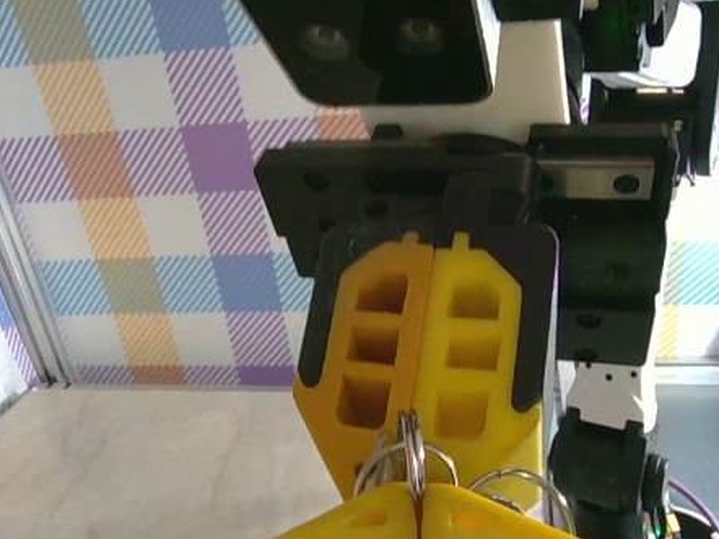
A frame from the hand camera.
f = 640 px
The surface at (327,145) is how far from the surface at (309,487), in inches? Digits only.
22.9
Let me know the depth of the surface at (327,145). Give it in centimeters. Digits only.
16.4
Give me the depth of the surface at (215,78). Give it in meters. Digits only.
0.788
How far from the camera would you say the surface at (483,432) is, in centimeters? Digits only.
11.7
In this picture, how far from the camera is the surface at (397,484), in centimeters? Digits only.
8.9
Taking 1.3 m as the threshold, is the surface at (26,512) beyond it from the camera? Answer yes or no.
No
